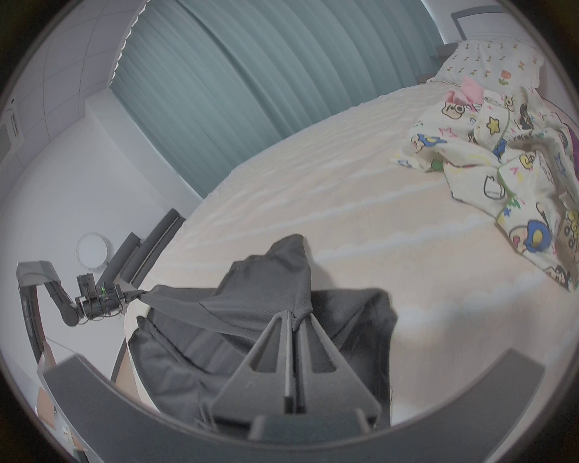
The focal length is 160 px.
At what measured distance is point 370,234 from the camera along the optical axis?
16.5 cm

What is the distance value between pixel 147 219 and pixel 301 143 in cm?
235.7

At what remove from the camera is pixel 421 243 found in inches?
4.84

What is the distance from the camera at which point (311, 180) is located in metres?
0.333

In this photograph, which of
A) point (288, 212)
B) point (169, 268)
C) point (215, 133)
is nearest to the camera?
point (288, 212)

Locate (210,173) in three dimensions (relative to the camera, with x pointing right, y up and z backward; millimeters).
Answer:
(-1090, 793, -1950)

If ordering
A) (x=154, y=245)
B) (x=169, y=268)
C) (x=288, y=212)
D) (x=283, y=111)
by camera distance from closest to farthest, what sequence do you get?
(x=288, y=212), (x=169, y=268), (x=283, y=111), (x=154, y=245)

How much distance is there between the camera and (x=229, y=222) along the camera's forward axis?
1.410 feet

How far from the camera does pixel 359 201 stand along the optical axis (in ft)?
0.683

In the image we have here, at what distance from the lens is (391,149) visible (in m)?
0.248

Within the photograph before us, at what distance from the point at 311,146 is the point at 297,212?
0.392 meters

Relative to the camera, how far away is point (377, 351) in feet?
0.274

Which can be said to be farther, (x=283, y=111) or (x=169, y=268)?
(x=283, y=111)

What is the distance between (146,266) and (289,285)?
2.246 m

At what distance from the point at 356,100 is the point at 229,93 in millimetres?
1126

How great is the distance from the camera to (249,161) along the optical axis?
119.9 centimetres

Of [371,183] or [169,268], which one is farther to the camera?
[169,268]

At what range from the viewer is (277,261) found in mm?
192

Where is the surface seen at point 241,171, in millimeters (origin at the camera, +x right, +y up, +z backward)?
(-316, 396, -980)

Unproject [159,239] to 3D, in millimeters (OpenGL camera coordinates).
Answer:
(-1758, -117, -1745)

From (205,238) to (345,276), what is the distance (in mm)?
446

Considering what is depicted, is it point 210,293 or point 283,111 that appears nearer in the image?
point 210,293

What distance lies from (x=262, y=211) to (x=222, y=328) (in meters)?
0.256
